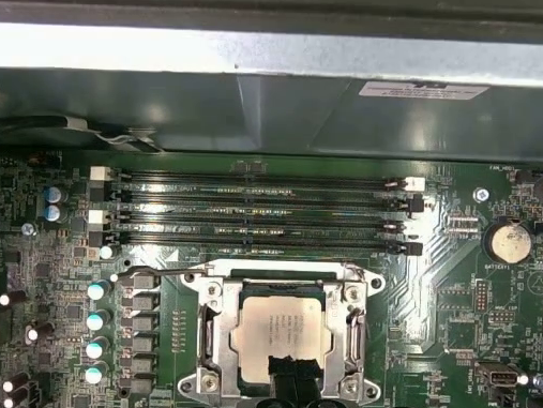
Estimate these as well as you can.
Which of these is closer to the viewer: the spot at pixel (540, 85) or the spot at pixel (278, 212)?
the spot at pixel (540, 85)
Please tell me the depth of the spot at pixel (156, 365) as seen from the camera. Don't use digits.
twenty-two centimetres
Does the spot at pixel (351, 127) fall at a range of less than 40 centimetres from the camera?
yes
